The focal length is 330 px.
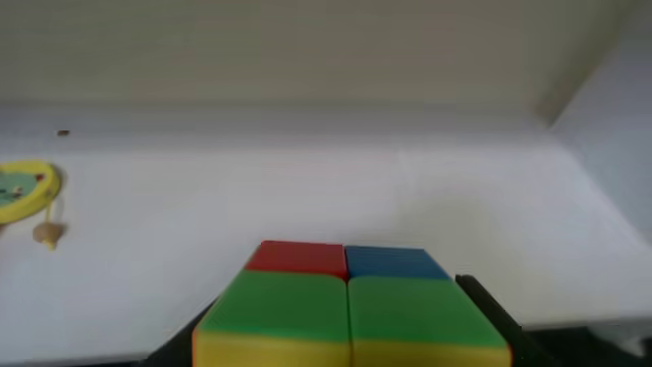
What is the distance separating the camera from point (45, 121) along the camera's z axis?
279mm

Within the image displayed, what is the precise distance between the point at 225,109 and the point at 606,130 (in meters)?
0.346

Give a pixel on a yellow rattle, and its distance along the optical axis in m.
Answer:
(22, 194), 0.223 m

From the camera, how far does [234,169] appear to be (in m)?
0.264

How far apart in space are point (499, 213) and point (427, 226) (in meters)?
0.066

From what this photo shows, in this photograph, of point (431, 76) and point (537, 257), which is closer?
point (537, 257)

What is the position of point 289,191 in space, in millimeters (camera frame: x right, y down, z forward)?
(-26, 3, 256)

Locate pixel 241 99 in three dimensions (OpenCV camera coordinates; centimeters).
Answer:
(-7.3, -7.8, 29.8)

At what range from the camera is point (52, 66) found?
0.251m

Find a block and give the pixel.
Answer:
(346, 306)

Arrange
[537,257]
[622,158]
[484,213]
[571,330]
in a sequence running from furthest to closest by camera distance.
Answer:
[622,158] → [484,213] → [537,257] → [571,330]

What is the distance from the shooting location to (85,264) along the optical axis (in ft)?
0.660

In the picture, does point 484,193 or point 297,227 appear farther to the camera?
point 484,193

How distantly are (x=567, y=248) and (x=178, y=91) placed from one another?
334 millimetres

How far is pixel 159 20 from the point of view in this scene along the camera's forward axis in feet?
0.780

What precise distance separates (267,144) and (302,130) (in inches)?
1.40

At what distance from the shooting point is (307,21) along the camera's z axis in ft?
0.848

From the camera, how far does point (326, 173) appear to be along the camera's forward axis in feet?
0.892

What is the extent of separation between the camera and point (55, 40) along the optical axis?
23.7 centimetres
